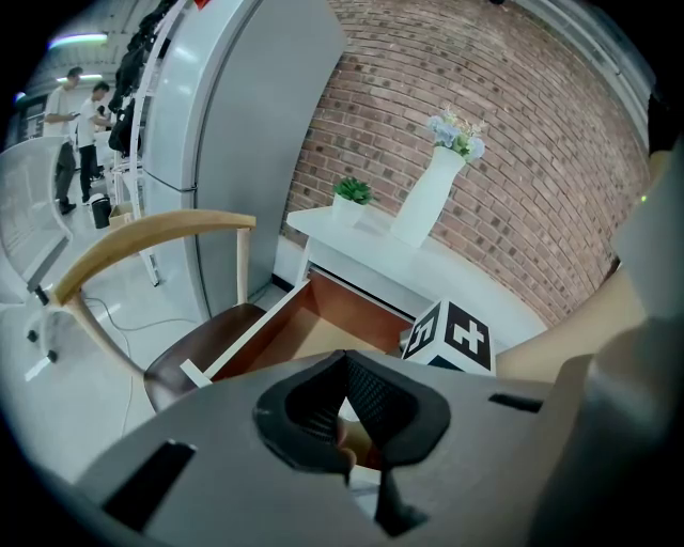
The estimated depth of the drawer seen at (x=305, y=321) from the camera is 39.2 centimeters.
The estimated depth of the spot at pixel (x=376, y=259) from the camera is 23.1 centimeters.
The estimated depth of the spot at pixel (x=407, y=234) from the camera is 37.2 centimeters.
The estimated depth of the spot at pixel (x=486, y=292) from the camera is 38.5 centimeters.
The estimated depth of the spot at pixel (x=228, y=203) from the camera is 48.2 centimeters.
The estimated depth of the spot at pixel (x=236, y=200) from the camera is 51.1 centimeters.
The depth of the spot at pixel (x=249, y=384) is 5.6 centimeters.
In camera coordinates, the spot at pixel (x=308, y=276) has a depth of 36.8 centimeters.
